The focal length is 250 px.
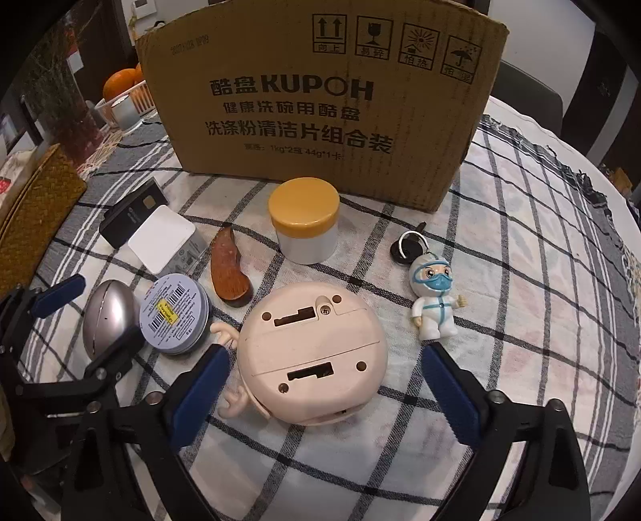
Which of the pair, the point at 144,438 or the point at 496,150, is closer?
the point at 144,438

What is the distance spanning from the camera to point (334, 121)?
0.126 metres

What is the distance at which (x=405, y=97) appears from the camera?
0.326 ft

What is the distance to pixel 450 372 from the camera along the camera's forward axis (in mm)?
76

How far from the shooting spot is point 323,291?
0.114 meters

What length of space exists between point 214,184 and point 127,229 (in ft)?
0.301

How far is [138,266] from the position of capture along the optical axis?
15.9 cm

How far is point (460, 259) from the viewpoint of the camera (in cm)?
15.9

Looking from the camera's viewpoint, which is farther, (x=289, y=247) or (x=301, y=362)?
(x=289, y=247)

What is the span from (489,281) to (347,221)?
0.114 metres

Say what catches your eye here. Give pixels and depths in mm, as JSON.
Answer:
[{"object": "cream round toy", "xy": [313, 357], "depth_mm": 99}]

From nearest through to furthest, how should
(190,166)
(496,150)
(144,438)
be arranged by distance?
(144,438) → (190,166) → (496,150)

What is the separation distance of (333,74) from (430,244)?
0.128 meters

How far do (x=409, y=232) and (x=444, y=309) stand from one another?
5.9cm

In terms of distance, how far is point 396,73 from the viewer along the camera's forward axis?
0.290 feet

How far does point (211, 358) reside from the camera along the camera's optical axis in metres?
0.087

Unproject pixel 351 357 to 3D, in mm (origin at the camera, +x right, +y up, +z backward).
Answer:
(11, -34, -100)

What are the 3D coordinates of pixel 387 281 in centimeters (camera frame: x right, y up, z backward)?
(3.9, -0.4, -15.1)
